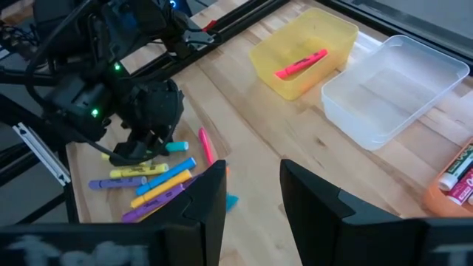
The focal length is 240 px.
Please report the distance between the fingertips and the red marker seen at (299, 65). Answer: 0.435 m
